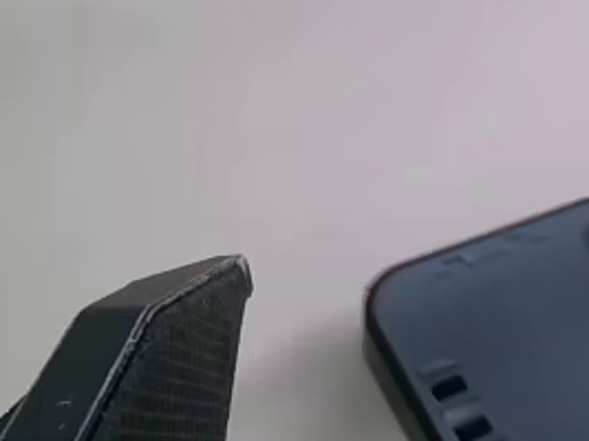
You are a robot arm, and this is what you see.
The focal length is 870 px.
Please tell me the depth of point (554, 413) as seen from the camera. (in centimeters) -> 17.1 centimetres
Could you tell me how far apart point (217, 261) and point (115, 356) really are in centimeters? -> 3.0 centimetres
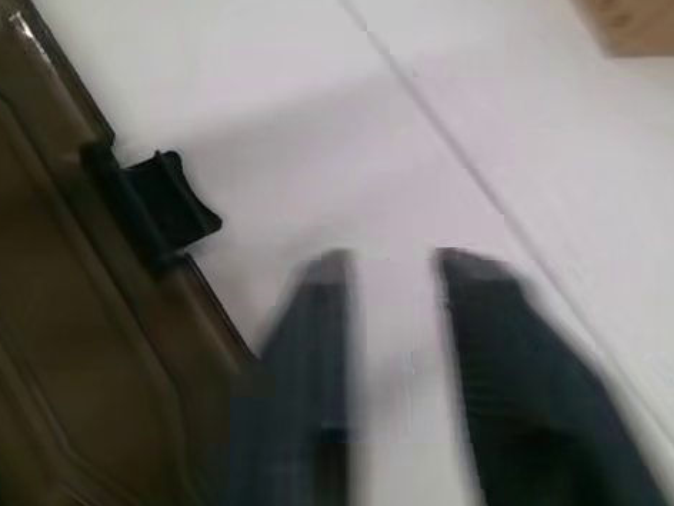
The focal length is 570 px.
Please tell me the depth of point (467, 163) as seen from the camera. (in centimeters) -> 25.7 centimetres
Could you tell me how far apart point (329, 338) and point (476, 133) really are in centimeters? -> 21.4 centimetres
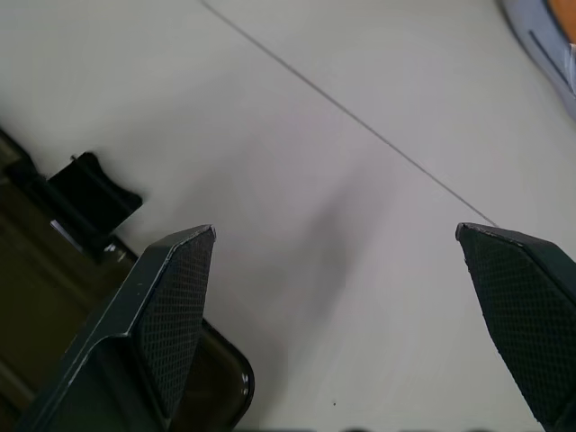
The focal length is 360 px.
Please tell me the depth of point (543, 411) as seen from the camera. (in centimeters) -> 6.8 centimetres
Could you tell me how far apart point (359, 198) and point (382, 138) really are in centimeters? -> 5.3 centimetres
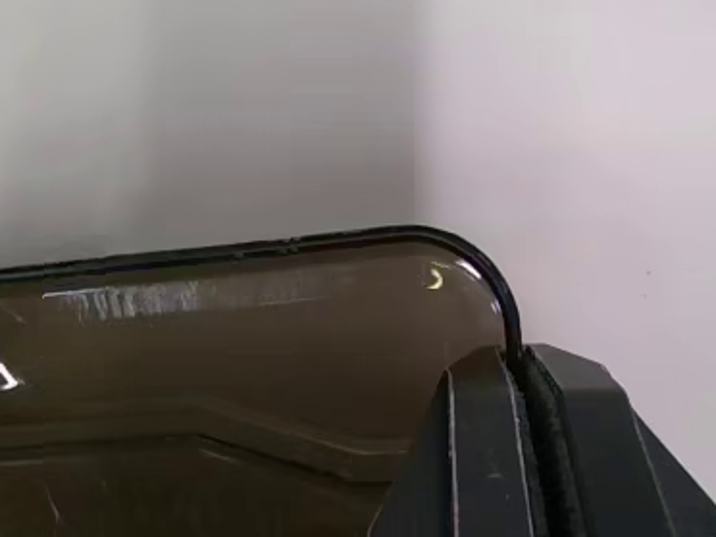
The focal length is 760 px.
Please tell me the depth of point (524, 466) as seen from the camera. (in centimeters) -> 6.7 centimetres
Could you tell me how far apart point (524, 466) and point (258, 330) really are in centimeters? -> 4.7 centimetres
